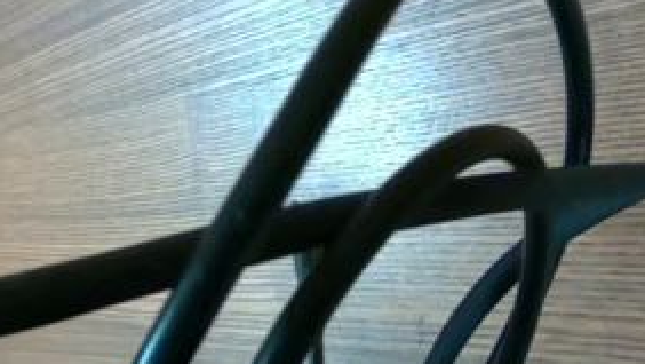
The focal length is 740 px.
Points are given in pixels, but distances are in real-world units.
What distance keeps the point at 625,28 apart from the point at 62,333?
0.305 m

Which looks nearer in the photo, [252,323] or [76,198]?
[252,323]

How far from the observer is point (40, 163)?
385mm

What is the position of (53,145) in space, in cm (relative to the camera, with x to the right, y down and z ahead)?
(-13.9, -1.9, 37.7)

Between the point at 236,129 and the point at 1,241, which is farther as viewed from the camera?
the point at 1,241

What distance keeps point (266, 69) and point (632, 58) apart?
13.4 cm

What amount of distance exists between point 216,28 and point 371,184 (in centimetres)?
9.7

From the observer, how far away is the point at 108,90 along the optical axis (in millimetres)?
348

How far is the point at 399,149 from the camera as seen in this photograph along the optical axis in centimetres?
25.8

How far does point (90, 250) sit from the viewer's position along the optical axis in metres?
0.364

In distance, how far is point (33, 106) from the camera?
38.6 cm

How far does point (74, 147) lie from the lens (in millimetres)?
366

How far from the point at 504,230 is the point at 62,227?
0.776 ft

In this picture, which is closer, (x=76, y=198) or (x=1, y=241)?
(x=76, y=198)

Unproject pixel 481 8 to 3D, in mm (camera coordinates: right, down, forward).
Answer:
(49, -54, 238)

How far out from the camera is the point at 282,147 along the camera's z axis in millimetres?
75

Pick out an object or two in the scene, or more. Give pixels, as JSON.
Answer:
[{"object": "cables", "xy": [312, 239]}]

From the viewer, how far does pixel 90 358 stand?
1.209 feet
